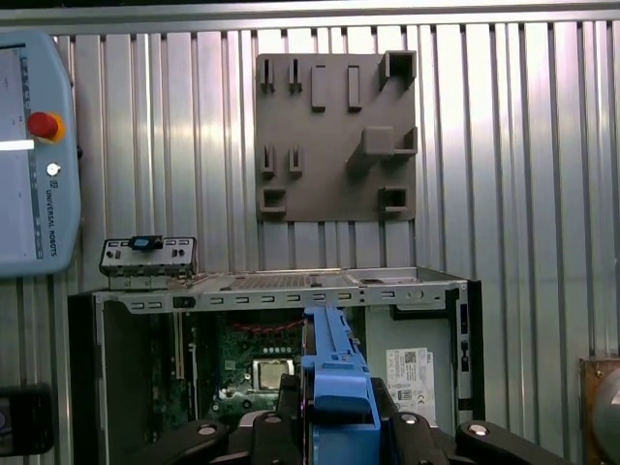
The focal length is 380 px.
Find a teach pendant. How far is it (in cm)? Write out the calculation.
Pixel: (34, 156)
Edge pixels: (40, 32), (40, 273)
Span in pixels = 273 − 32 = 241 px
Actual span ≈ 29.0 cm
Distance = focal length × actual span ÷ span in pixels = 380 × 29.0 ÷ 241 = 45.7 cm
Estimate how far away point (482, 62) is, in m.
0.510
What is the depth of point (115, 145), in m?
0.498
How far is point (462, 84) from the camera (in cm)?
50.9
